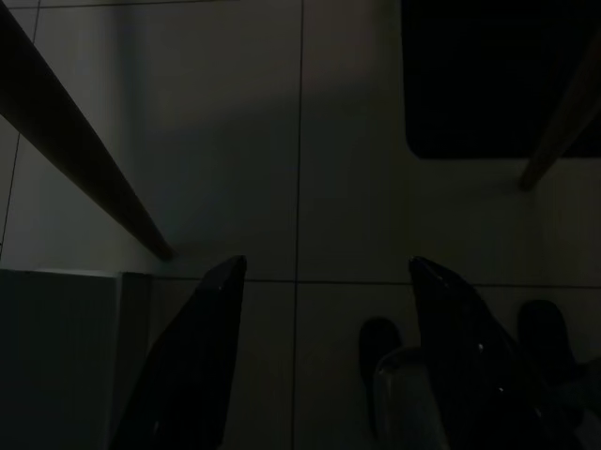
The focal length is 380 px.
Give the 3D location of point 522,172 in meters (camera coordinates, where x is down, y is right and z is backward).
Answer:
(-0.100, 0.403, -0.681)

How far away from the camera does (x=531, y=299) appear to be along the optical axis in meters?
0.681

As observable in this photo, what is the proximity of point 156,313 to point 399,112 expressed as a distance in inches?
24.97

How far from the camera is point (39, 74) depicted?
30.2cm

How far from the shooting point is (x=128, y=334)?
66.2cm

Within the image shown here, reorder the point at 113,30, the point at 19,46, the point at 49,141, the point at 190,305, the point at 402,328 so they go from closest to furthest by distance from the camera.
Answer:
the point at 190,305 < the point at 19,46 < the point at 49,141 < the point at 402,328 < the point at 113,30

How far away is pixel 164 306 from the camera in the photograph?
0.734 meters

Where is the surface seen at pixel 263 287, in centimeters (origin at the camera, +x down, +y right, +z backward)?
(11.6, -7.2, -72.2)

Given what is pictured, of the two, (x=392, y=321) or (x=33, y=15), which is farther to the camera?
(x=33, y=15)

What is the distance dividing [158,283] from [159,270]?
26 mm

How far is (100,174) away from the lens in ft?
1.381

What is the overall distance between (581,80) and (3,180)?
3.468 feet

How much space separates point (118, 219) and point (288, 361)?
387mm

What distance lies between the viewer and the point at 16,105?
291mm

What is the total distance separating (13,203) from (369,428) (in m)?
0.864

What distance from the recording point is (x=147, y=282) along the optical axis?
72.8 cm

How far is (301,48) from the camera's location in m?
0.813

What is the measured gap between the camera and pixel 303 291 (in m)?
0.715

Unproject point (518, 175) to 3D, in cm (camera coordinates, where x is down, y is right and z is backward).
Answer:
(-9.9, 42.4, -72.7)

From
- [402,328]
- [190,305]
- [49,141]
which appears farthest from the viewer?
[402,328]

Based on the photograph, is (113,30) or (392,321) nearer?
(392,321)

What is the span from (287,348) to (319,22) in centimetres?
68.9

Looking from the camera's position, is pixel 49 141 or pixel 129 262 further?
pixel 129 262
